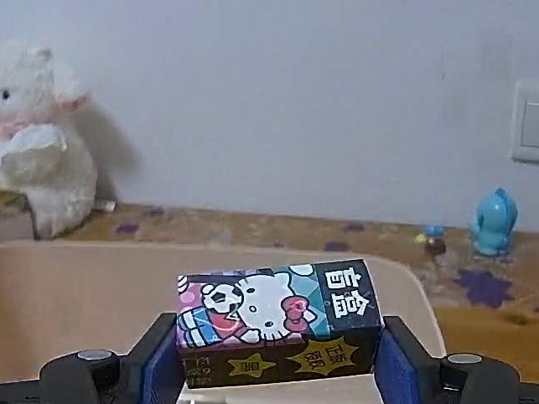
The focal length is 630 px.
Question: To grasp the small cartoon-printed box at (292, 323), what opening width is needed in mm? A rough figure will do.
Answer: 26 millimeters

Question: How long is the small cartoon-printed box at (292, 323) from one end to the other in mm? A rough figure will do.
Answer: 45 millimeters

Question: Which is nearer to the camera, would you say: the blue figurine or the beige plastic basket?
Answer: the beige plastic basket

Question: From the camera, how far is the small cartoon-printed box at (292, 323) in mm? A rough figure will do.
Answer: 134 millimeters

